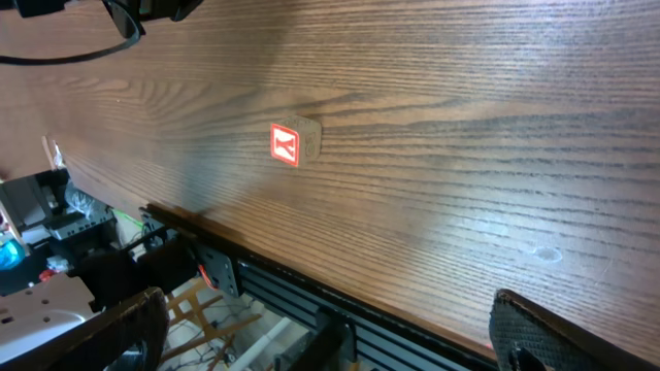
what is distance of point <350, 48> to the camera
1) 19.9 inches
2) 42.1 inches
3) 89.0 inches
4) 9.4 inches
4
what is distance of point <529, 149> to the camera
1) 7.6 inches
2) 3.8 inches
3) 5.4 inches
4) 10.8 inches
1
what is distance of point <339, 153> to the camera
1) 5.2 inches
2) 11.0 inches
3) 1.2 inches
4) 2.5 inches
2
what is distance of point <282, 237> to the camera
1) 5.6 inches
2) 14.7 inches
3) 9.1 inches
2
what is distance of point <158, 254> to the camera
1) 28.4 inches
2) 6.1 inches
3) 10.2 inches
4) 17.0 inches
4
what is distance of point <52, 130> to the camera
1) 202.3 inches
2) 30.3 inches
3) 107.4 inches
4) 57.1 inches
2
